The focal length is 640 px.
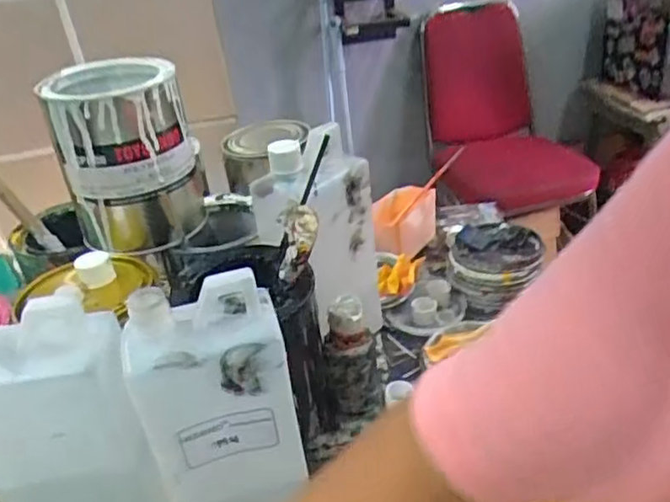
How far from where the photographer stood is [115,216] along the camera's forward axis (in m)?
0.55

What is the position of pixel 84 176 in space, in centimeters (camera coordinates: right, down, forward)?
(-19.9, -5.9, 52.7)

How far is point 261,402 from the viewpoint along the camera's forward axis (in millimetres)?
414

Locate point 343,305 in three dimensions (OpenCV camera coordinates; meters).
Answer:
(0.007, 0.044, 0.524)

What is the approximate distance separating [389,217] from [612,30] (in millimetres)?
1586

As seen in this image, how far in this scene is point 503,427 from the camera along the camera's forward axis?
0.978ft

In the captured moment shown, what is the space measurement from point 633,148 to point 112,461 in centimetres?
184.7

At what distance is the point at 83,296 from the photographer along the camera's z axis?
506 mm

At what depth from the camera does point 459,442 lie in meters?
0.31

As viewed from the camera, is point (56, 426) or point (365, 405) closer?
point (56, 426)

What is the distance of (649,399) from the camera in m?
0.26

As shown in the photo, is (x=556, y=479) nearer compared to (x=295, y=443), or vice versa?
(x=556, y=479)

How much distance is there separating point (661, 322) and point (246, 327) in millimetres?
241

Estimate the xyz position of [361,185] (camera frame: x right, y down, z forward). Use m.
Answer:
(0.024, -0.058, 0.571)

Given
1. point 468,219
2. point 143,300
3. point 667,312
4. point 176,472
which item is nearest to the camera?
point 667,312

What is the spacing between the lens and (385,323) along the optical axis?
0.68 metres

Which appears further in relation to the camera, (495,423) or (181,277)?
(181,277)

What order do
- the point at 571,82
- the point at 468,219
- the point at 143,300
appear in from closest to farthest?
the point at 143,300
the point at 468,219
the point at 571,82

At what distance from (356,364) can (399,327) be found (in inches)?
6.07

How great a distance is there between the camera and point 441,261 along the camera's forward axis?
0.79 meters

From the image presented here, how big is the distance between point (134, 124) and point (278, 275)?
6.31 inches

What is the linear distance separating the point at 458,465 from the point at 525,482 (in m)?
0.03

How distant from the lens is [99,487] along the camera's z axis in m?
0.44
